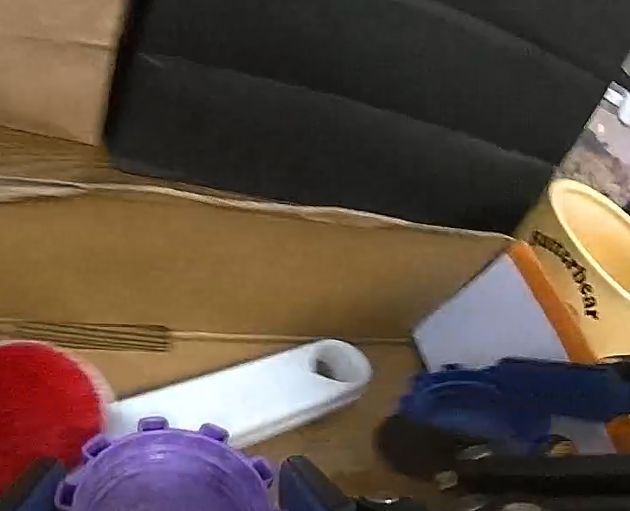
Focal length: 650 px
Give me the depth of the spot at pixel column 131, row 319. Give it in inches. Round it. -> Estimated at 9 in.
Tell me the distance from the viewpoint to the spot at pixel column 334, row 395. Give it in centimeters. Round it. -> Maybe 23 cm.
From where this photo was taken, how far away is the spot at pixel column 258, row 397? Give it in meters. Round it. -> The camera is 0.22 m from the spot at pixel column 258, row 397.
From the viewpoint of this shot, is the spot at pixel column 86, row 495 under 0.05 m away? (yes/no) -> No.
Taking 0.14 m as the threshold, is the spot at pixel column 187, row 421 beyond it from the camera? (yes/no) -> Yes.
